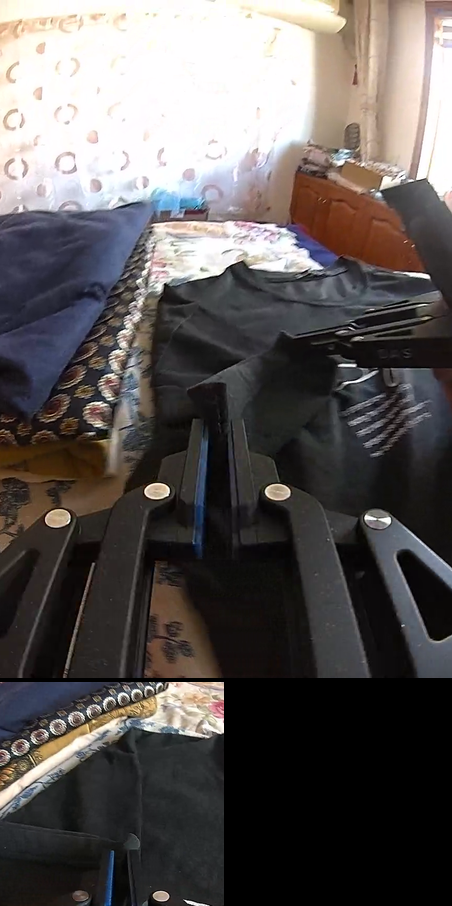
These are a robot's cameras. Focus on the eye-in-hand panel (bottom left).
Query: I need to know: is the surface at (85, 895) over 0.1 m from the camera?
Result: No
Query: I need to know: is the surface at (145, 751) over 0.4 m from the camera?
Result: No
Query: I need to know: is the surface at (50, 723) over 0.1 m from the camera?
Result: Yes
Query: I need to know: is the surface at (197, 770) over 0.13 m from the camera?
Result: Yes
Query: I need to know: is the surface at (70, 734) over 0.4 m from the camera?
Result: No
